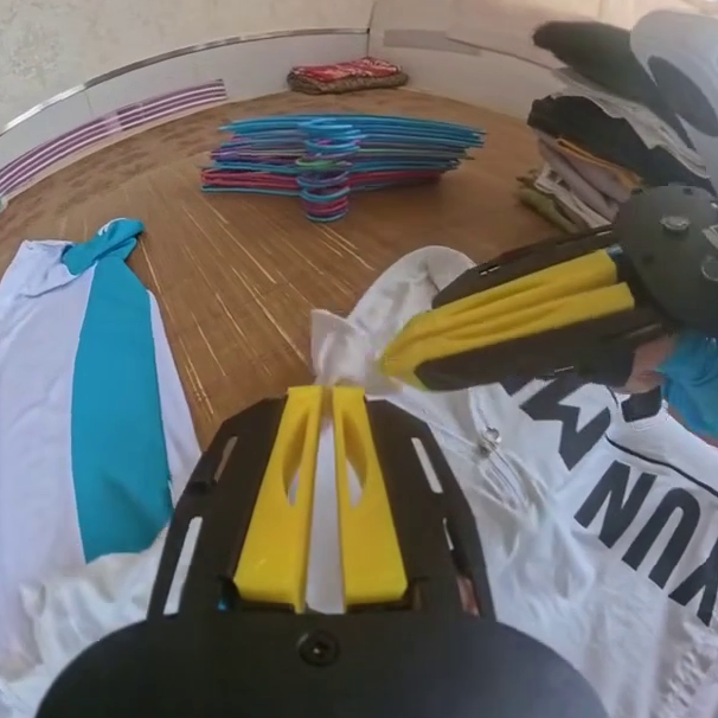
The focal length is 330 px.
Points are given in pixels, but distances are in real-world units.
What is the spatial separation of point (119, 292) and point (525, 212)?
2.163 feet

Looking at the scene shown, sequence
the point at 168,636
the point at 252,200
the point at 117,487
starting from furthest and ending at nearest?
the point at 252,200 → the point at 117,487 → the point at 168,636

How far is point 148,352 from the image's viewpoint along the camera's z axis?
305mm

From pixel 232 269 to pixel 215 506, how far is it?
38.1 centimetres

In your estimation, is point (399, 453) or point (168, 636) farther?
point (399, 453)

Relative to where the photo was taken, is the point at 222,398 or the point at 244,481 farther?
the point at 222,398

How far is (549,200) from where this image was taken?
1.670ft

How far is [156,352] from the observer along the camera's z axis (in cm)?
30.5

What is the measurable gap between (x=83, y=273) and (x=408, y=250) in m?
0.495

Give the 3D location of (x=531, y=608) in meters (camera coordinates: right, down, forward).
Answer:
(0.117, 0.159, 0.165)

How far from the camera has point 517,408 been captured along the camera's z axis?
0.864 ft

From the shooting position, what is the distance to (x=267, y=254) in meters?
0.419

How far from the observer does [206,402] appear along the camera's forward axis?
0.273 meters

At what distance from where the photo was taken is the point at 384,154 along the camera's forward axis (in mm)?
476

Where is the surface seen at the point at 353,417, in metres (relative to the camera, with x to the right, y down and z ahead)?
(-0.001, 0.018, 0.104)

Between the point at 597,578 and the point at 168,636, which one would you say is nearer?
the point at 168,636

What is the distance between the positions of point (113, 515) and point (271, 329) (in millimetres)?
226

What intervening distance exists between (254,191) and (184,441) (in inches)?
19.28

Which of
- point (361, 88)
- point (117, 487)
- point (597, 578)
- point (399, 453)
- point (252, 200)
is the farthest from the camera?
point (361, 88)

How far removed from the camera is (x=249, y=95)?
1.435m

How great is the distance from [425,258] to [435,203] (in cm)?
22.8

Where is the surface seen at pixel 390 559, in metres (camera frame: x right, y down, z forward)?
(0.007, 0.042, 0.063)

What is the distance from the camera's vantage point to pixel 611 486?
0.712 ft
